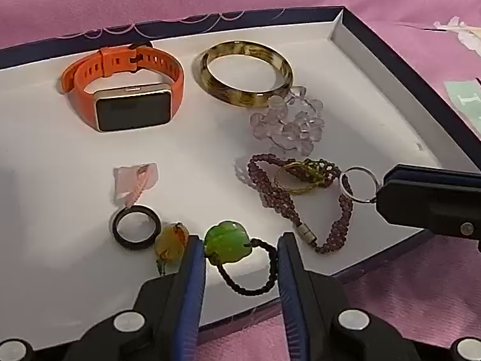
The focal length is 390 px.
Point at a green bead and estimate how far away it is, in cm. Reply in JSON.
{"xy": [226, 243], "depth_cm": 12.3}
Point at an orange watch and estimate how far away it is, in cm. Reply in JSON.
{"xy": [151, 105], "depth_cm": 20.7}
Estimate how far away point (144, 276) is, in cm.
15.9
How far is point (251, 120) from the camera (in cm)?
22.3
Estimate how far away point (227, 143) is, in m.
0.219
